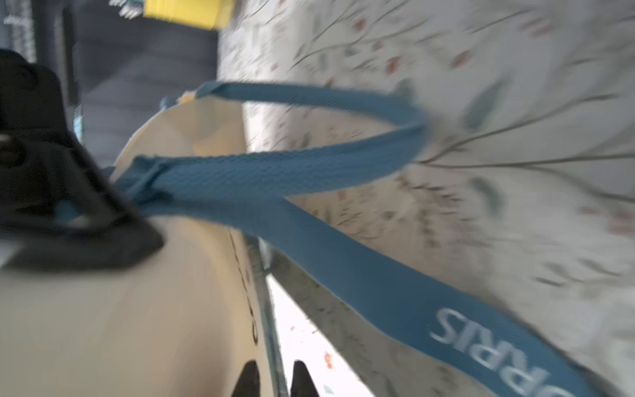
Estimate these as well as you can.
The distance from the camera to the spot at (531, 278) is 6.0 in.
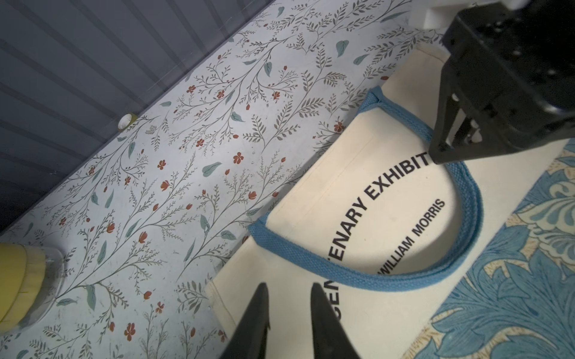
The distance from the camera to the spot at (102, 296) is 10.7 in.
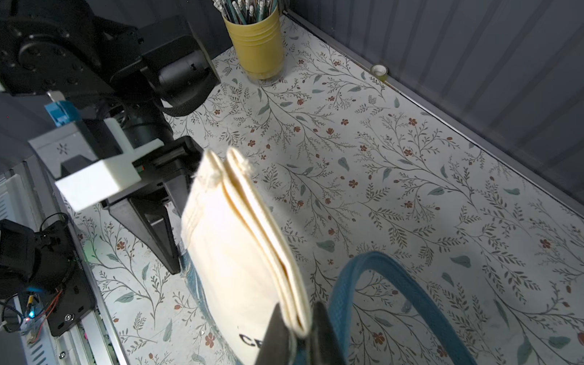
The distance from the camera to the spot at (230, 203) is 3.6 in.
